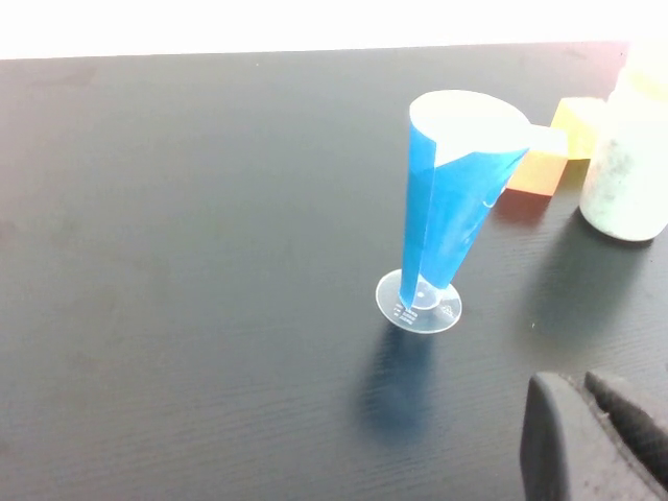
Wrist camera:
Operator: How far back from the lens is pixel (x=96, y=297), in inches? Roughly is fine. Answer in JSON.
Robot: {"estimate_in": 14}
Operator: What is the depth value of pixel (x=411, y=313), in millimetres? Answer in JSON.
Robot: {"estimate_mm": 371}
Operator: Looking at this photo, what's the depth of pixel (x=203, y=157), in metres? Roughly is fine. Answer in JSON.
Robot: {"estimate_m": 0.47}
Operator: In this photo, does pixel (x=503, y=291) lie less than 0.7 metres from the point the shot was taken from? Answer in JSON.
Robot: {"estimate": true}
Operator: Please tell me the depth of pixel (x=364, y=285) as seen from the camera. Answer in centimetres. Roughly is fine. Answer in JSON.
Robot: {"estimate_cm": 39}
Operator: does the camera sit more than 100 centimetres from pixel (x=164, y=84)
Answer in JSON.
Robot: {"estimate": false}
